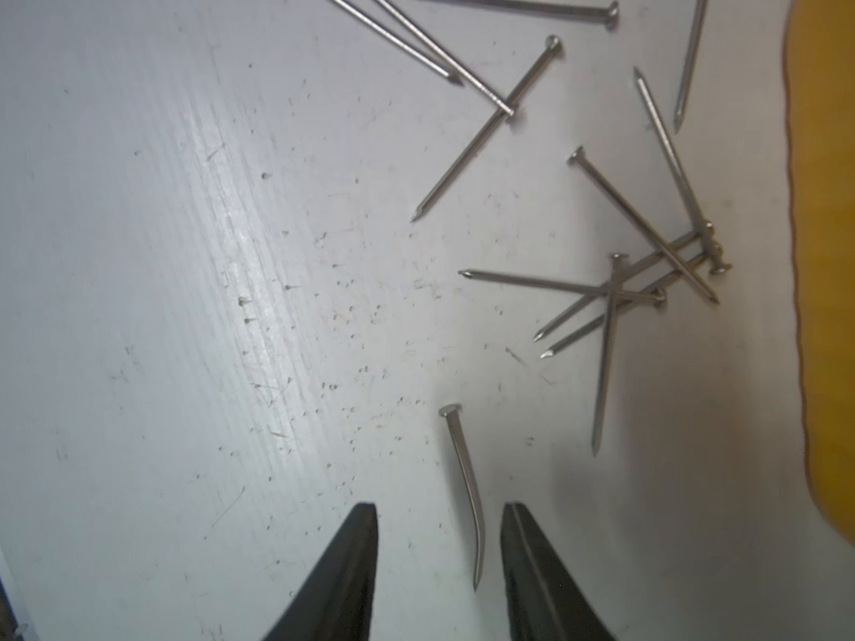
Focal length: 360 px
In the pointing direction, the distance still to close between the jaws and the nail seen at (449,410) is 0.044 m.
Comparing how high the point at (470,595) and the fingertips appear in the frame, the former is lower.
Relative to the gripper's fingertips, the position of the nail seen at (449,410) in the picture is higher.
